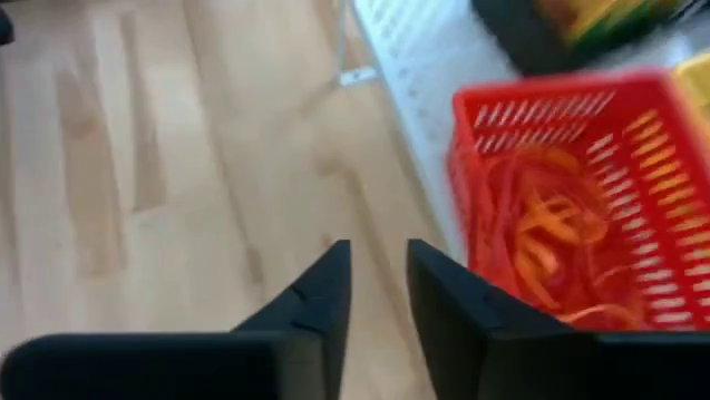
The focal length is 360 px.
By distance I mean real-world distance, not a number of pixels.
How much is the distance from the spot at pixel [261, 257] to the spot at pixel [312, 80]? Reply in plain English. Answer: It comes to 0.192 m.
Using depth, how far is the spot at pixel [18, 145] from the spot at pixel [372, 362]? Reply in plain English. Answer: 0.386 m
Could you check if the spot at pixel [312, 80] is closer to the camera than 0.6 m? Write 1 for yes and 0 for no. Answer: 1
